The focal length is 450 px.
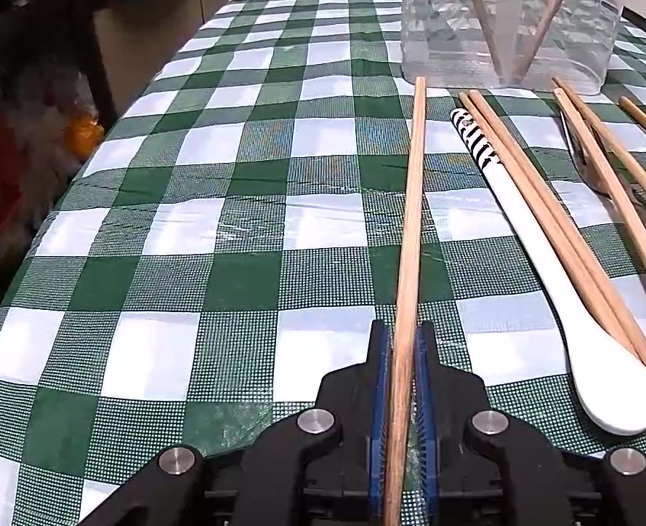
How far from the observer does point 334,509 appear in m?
0.070

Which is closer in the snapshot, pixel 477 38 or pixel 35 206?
pixel 477 38

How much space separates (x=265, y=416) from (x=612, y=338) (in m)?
0.104

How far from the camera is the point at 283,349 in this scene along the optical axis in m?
0.134

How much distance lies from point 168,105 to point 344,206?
15.4 centimetres

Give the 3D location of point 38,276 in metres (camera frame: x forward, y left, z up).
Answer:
(0.161, 0.122, -0.008)

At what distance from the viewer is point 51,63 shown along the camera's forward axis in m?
0.664

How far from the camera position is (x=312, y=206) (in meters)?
0.178

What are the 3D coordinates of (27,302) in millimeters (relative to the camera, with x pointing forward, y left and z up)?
(151, 120, -18)

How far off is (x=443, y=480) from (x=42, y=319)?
0.149 m

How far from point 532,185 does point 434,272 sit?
0.064 m

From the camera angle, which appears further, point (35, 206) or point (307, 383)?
point (35, 206)

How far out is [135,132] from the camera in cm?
23.5

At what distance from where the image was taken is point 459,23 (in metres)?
0.222

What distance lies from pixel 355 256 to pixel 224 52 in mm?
242

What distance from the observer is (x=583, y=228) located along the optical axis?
0.510 ft

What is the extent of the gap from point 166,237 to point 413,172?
105 millimetres

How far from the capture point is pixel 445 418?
0.269 ft

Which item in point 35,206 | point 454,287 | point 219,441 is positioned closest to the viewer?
point 219,441

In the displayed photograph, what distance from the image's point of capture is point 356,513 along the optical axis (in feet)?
0.227

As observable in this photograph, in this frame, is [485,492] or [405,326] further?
[405,326]

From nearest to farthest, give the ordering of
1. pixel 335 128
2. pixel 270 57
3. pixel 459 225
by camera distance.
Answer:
1. pixel 459 225
2. pixel 335 128
3. pixel 270 57

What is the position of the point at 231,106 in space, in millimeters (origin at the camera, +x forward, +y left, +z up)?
(246, 56, 89)
